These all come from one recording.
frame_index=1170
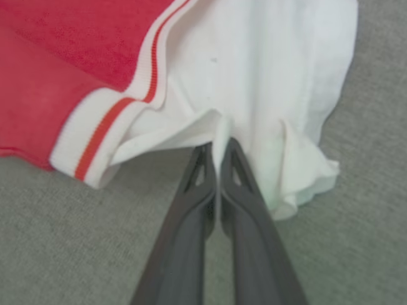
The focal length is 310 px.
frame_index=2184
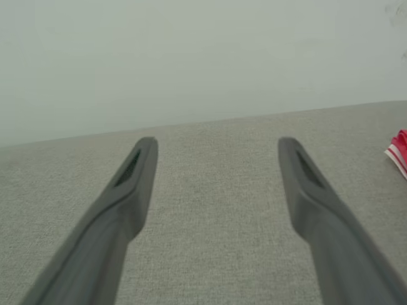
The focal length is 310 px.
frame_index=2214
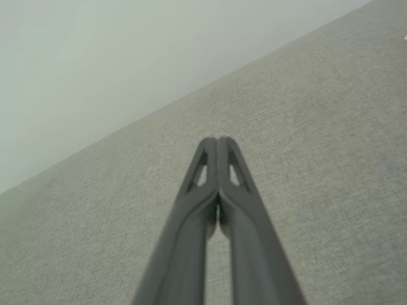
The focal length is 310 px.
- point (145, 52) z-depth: 64.0 centimetres
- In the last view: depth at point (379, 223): 18.1 centimetres
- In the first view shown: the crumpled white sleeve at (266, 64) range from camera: 11.8 centimetres
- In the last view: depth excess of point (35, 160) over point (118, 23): 22.9 centimetres
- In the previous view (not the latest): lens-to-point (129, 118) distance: 72.2 centimetres
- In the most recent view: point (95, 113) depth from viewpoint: 73.6 centimetres
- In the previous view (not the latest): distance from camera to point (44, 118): 74.7 centimetres
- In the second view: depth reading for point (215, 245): 26.4 centimetres
